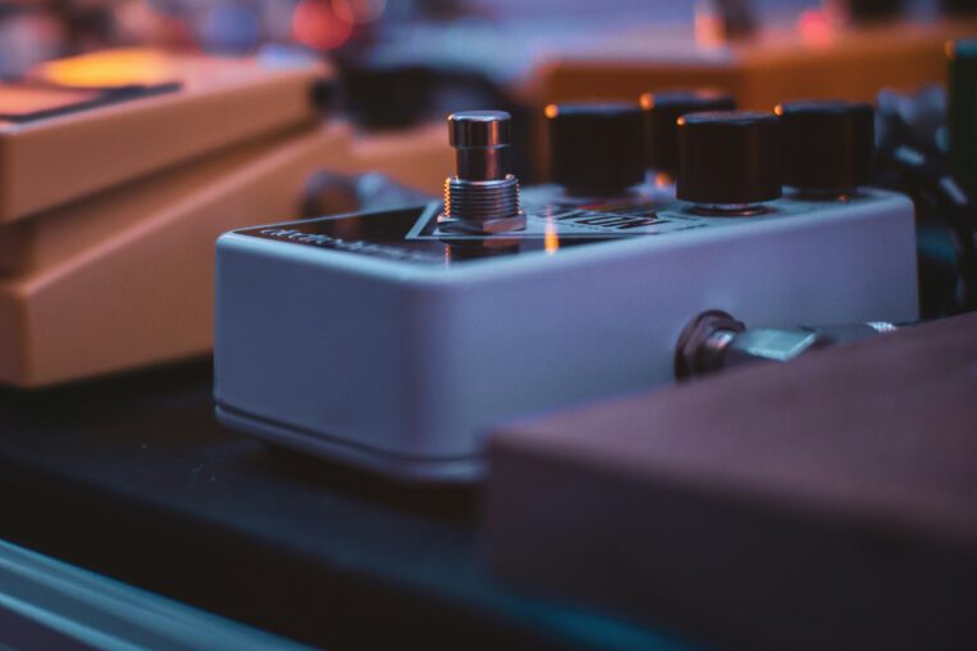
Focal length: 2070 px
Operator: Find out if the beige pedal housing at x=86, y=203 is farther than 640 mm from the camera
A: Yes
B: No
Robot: B: No
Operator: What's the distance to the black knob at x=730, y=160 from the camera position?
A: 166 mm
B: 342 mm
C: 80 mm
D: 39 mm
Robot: B: 342 mm
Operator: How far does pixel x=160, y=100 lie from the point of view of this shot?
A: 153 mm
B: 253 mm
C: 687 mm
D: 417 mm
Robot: D: 417 mm
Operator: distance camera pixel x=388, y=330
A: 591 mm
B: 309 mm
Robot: B: 309 mm
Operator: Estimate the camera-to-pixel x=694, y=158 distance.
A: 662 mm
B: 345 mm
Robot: B: 345 mm
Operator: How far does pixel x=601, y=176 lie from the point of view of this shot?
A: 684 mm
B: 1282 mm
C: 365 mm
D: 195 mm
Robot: C: 365 mm
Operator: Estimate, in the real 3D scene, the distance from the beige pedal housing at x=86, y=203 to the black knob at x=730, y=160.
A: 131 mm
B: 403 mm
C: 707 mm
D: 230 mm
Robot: A: 131 mm
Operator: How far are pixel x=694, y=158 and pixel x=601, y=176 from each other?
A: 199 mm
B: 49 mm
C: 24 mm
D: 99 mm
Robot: C: 24 mm
